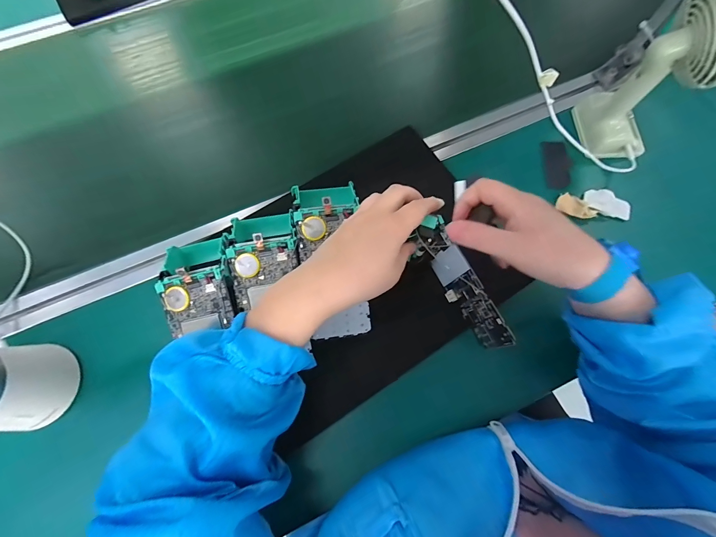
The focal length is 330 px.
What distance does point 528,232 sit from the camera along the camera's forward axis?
0.264 m

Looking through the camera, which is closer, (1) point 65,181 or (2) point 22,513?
(2) point 22,513

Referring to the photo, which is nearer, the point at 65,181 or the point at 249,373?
the point at 249,373

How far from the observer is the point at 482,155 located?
497 mm

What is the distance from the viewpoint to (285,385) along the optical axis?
29.1 centimetres

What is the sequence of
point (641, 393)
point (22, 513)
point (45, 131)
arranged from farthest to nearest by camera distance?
point (45, 131)
point (22, 513)
point (641, 393)

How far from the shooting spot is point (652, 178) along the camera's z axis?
2.235ft

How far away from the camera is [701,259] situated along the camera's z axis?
72.7 centimetres

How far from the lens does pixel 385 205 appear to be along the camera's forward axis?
11.36 inches

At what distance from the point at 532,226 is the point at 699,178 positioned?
0.622 m

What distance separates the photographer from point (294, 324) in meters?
0.254

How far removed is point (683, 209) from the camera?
683mm

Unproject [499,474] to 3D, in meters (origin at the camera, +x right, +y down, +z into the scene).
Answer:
(0.110, 0.159, 0.252)

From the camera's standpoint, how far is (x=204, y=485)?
0.786ft

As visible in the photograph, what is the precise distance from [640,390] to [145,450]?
402mm

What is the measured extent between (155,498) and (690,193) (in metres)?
0.957

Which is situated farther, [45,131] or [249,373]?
[45,131]

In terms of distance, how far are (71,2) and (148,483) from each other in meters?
0.682

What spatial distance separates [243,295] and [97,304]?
0.778 meters

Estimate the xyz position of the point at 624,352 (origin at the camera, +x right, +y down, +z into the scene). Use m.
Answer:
(0.216, 0.068, 0.264)

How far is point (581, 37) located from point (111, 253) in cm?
181.1

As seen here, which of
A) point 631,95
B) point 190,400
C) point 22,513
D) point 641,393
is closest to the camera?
point 190,400

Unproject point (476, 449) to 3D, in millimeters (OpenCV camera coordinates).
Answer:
(101, 154, 279)
